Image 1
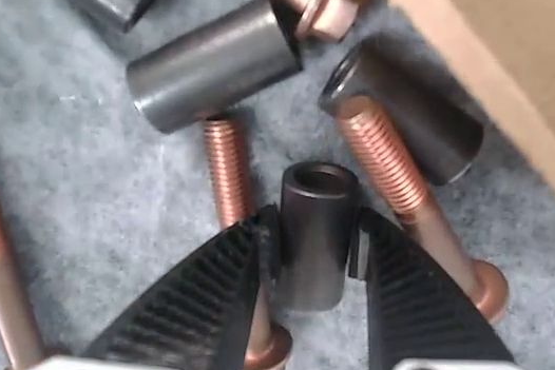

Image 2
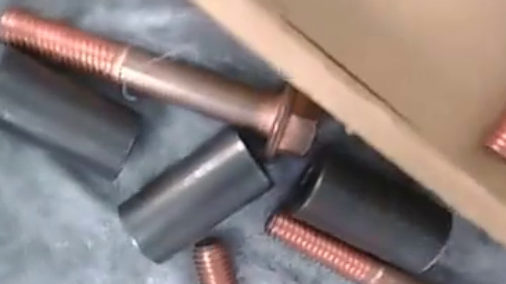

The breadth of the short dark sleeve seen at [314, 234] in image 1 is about 1.6 cm.
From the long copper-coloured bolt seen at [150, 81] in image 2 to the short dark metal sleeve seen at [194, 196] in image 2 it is 2.8 cm.
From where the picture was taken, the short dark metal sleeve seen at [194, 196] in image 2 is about 14.2 cm away.
